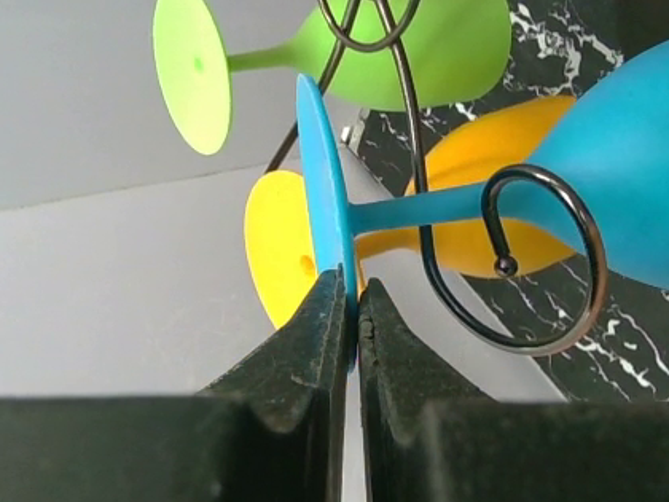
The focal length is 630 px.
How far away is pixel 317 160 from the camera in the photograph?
0.504 ft

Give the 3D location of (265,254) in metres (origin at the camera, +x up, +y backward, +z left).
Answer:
(-0.001, -0.251, 0.027)

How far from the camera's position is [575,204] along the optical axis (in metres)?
0.14

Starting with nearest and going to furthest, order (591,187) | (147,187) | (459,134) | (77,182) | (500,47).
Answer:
1. (591,187)
2. (459,134)
3. (500,47)
4. (77,182)
5. (147,187)

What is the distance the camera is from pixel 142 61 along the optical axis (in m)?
0.58

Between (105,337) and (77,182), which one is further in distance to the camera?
(77,182)

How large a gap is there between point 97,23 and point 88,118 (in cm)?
9.8

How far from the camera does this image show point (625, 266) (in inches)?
6.47

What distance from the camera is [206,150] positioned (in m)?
0.28

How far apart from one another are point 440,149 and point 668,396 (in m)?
0.34

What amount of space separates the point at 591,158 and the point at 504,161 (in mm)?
106

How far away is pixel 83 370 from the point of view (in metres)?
0.53

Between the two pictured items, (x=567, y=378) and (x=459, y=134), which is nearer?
(x=459, y=134)

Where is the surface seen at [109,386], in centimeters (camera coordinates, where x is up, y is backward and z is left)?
(-10.9, -52.2, 18.3)

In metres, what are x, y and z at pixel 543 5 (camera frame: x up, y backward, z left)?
(0.202, -0.495, -0.173)

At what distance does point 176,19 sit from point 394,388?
23.6 centimetres

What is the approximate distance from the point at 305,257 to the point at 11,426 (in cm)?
19.6

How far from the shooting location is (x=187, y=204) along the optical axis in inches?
26.77

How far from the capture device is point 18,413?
3.4 centimetres

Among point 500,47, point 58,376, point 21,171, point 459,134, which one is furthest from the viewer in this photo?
point 21,171

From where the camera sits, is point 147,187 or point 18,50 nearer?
point 18,50

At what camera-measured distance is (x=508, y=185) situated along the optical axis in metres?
0.16

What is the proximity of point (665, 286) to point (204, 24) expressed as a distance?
19.4 centimetres
